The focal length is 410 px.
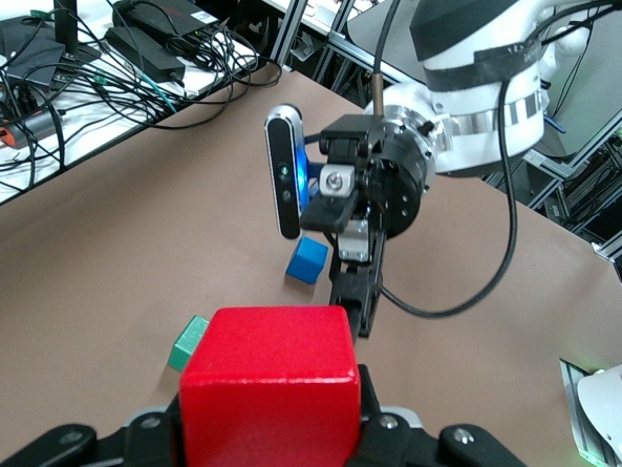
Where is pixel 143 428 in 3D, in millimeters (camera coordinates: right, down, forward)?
(-46, 54, 111)

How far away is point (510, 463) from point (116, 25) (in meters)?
1.230

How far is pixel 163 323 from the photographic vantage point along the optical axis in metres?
0.538

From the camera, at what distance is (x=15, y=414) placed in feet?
1.328

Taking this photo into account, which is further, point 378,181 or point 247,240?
point 247,240

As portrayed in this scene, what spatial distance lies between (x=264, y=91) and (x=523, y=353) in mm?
909

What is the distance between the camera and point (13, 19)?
0.878 metres

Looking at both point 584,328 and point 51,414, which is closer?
point 51,414

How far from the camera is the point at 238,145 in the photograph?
909 mm

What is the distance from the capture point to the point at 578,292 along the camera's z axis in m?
1.058

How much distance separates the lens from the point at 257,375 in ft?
0.354

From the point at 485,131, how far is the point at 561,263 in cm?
94.1

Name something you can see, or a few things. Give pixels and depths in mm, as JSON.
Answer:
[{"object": "blue cube", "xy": [307, 260], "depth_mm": 685}, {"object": "red block", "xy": [271, 390], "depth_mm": 107}]

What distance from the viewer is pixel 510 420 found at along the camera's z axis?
66.3 centimetres

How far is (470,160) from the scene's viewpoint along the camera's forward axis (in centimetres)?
39.5

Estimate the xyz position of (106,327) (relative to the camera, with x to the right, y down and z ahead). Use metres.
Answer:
(-0.257, 0.118, 0.504)

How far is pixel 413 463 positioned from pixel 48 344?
0.493 m

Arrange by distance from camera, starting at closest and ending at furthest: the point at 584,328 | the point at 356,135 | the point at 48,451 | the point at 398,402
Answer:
the point at 48,451 < the point at 356,135 < the point at 398,402 < the point at 584,328
